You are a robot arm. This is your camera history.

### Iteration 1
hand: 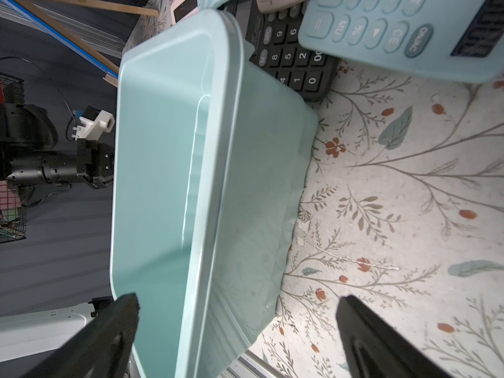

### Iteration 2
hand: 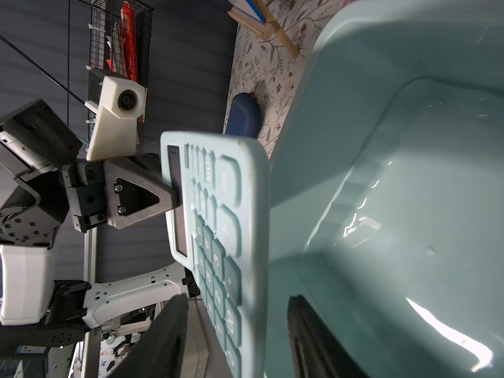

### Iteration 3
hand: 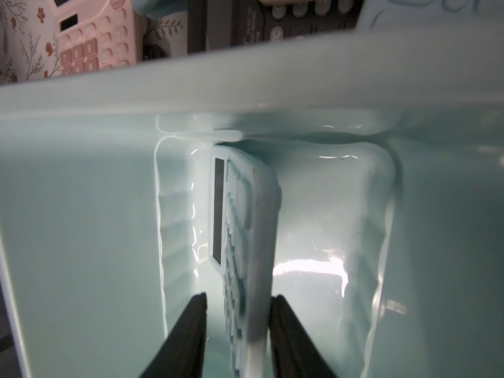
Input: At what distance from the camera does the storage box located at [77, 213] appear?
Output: 0.130 metres
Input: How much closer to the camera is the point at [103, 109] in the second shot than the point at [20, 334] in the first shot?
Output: 0.159 metres
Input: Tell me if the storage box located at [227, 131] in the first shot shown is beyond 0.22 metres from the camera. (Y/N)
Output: N
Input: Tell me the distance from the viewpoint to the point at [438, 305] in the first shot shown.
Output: 0.167 metres
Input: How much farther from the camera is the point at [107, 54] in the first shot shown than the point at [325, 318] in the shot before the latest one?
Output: 0.442 metres
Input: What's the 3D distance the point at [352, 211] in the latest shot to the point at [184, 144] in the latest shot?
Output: 0.157 metres
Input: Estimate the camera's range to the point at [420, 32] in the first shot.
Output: 0.145 metres
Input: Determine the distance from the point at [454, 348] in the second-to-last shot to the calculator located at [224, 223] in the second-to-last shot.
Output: 0.257 metres
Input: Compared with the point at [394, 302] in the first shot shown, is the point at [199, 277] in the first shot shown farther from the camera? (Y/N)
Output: N
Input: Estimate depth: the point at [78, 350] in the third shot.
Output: 0.141 metres
